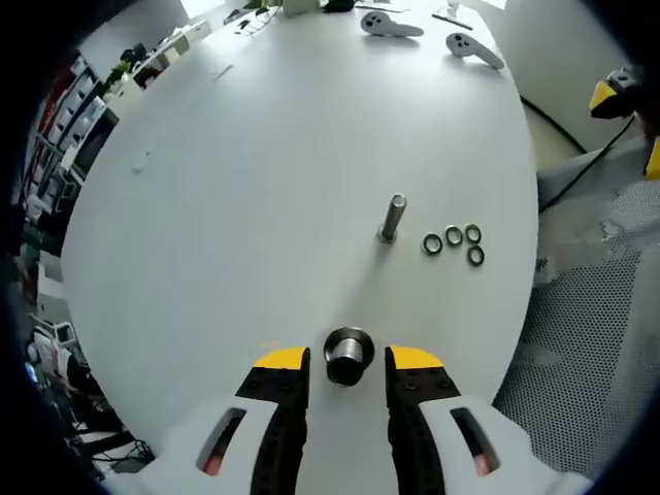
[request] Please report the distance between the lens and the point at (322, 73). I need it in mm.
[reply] 243mm
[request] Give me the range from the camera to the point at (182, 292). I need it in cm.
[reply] 18.1cm
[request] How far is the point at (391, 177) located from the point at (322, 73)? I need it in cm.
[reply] 21.5cm
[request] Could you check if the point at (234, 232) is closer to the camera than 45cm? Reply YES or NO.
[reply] YES
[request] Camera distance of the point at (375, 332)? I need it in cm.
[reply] 16.2cm
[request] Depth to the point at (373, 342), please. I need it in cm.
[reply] 16.1cm
